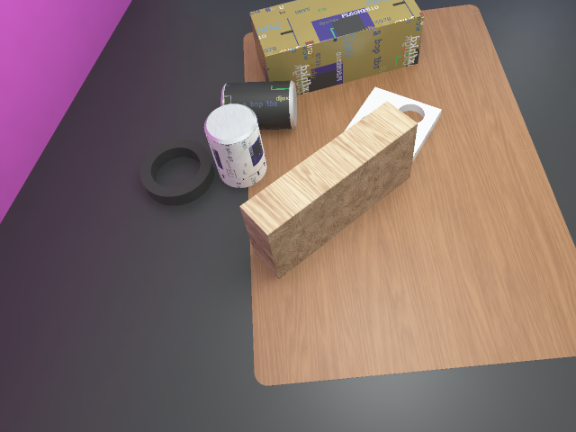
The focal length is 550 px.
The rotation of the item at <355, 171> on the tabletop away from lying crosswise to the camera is 39°.
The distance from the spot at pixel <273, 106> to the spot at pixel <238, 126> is 10.0 centimetres.
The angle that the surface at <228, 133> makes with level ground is 0°.
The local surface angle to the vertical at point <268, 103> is 52°.
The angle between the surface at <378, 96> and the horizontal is 0°.
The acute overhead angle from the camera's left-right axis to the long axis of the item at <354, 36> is 15°.
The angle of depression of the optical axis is 57°.
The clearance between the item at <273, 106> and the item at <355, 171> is 12.2 centimetres.
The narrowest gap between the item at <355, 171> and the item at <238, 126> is 9.0 centimetres.
